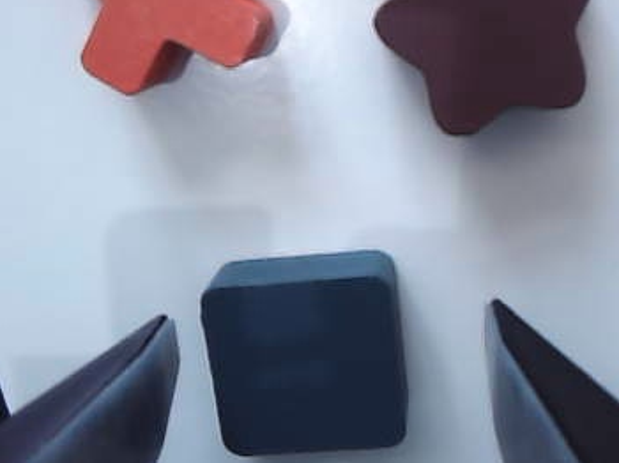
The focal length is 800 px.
How wide is the navy-blue square wooden cube, for grasping purposes?
The navy-blue square wooden cube has a width of 0.033 m.
What's the z-distance of the navy-blue square wooden cube from the camera?
From the lens, the navy-blue square wooden cube is about 0.138 m away.
What depth does the camera see the dark brown star at?
The depth of the dark brown star is 0.125 m.
